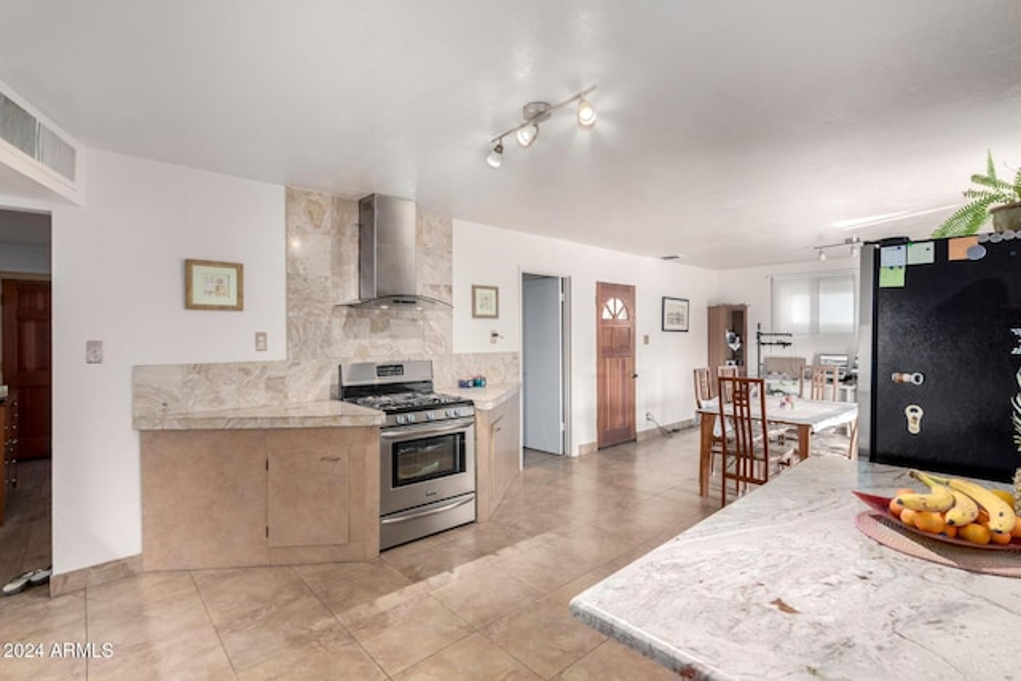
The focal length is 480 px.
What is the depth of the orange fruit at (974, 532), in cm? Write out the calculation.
Endpoints: (957, 530), (990, 538)
True size ≈ 7.3 cm
Size in pixels = sqrt((990 - 957)^2 + (538 - 530)^2) = 34 px
Distance = focal length * true size / size in pixels = 480 * 7.3 / 34 = 103.1 cm
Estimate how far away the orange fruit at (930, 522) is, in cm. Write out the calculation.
Endpoints: (914, 522), (946, 522)
True size ≈ 7.0 cm
Size in pixels = 946 - 914 = 32 px
Distance = focal length * true size / size in pixels = 480 * 7.0 / 32 = 105.0 cm
